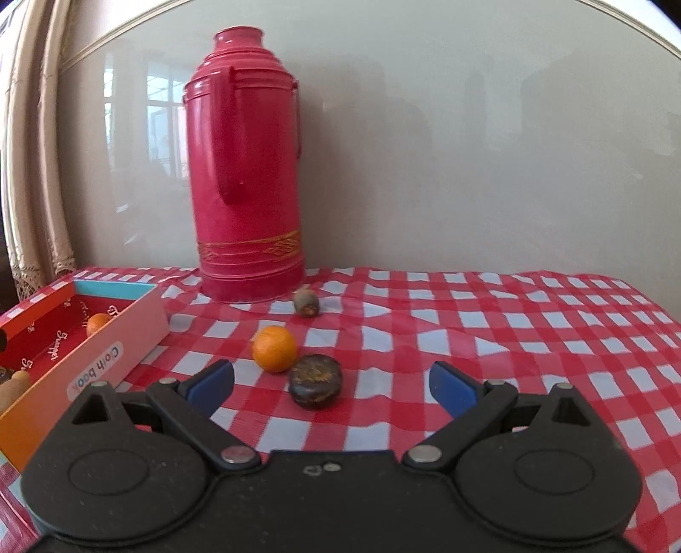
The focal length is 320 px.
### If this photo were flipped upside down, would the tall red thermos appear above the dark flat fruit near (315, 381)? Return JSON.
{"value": "no"}

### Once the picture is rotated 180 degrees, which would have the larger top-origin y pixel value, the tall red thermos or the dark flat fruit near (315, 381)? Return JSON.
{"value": "the tall red thermos"}

